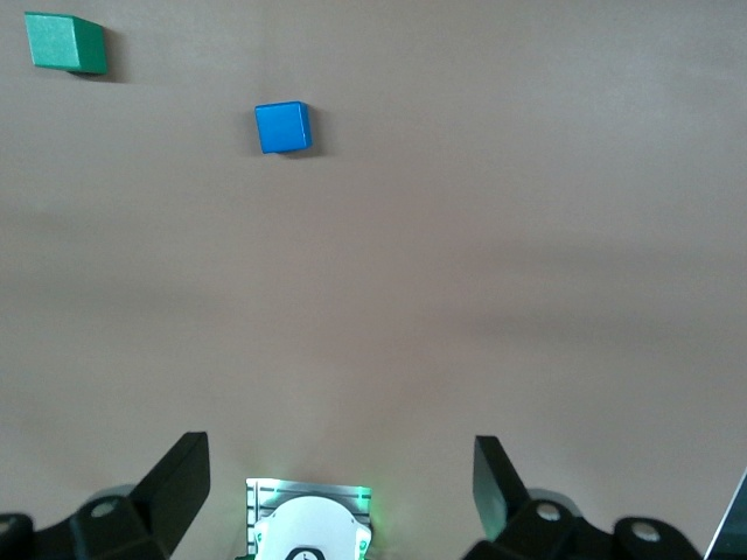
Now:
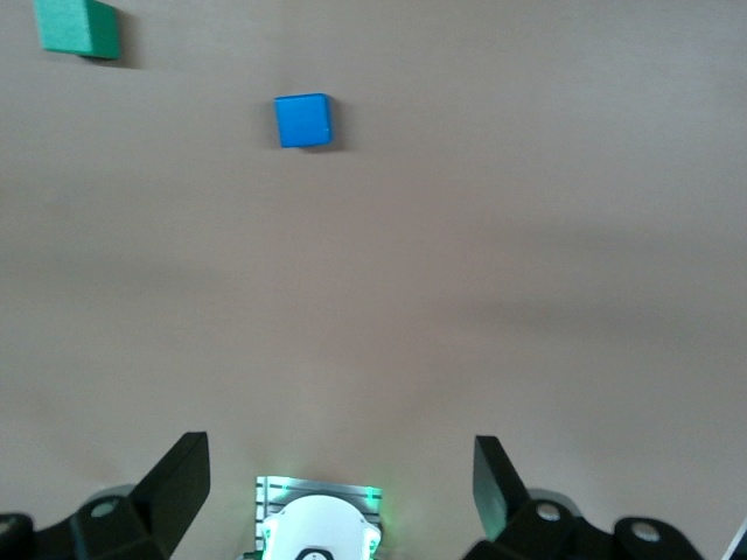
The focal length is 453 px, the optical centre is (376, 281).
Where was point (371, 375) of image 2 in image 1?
[357, 373]
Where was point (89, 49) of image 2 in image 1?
[77, 65]
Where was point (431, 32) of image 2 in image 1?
[401, 42]
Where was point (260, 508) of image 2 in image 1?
[252, 512]
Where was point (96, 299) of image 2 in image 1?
[86, 306]
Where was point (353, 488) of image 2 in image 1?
[343, 488]
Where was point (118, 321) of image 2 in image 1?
[108, 328]
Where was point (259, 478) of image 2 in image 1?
[250, 482]
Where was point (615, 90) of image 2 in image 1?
[576, 92]
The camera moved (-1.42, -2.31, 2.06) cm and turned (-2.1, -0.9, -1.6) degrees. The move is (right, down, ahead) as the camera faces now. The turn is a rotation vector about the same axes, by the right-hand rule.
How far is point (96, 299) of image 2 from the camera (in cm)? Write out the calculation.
Same point in image 1: (86, 306)
Lens distortion: small
With the camera's turn undone = (86, 306) rotated by (2.1, 0.9, 1.6) degrees = (96, 281)
Disparity in y = 281 - 299 = -18 px
Pixels from centre = 281 - 281 = 0 px
Depth = (focal length × move down - pixels from centre × move ahead) / disparity = (453 × (-2.31) - 0 × 2.06) / (-18) = (-1046.43 - 0) / (-18) = -1046.43 / (-18) = 58.1 cm
